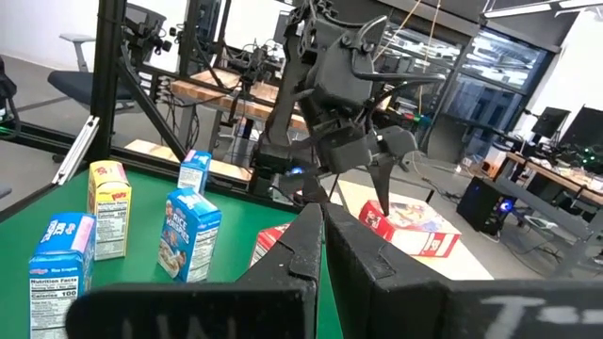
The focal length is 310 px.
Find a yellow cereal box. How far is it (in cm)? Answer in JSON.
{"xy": [109, 189], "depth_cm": 39.4}
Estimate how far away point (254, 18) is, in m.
3.494
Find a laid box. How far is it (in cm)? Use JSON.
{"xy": [193, 217], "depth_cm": 39.7}
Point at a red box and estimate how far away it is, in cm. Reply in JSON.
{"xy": [426, 241], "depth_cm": 45.2}
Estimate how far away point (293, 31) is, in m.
0.601
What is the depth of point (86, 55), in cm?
263.8
